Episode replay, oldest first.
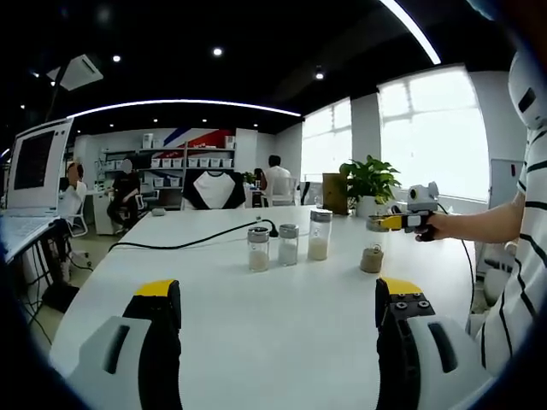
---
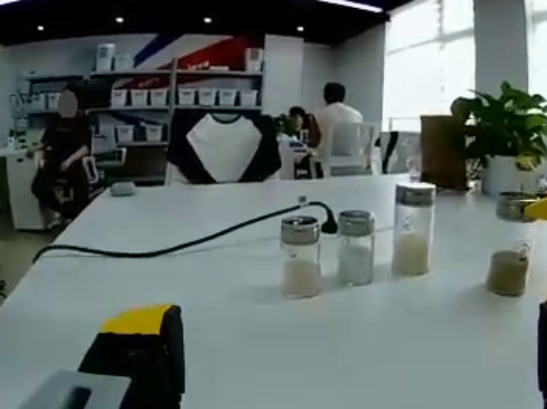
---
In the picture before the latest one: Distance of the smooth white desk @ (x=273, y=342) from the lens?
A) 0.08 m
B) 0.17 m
B)
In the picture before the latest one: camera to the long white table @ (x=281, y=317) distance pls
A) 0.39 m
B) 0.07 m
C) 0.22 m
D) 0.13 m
C)
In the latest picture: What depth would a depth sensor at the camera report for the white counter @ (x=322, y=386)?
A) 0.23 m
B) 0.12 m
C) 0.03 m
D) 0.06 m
A)
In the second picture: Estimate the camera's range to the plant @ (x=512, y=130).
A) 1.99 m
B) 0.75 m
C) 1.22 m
B)
